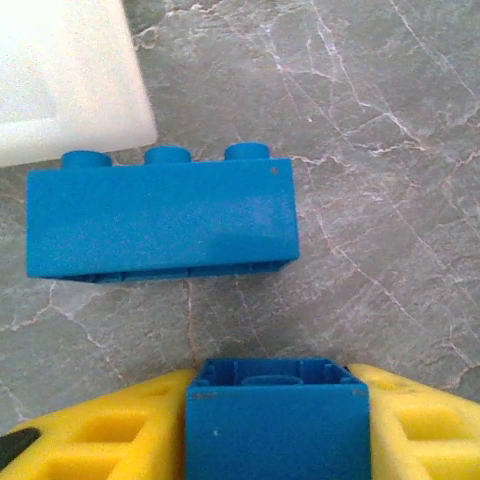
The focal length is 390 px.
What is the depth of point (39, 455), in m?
0.06
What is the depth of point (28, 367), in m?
0.09
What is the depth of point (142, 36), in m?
0.11
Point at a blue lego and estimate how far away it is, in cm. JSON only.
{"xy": [170, 217], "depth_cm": 7.0}
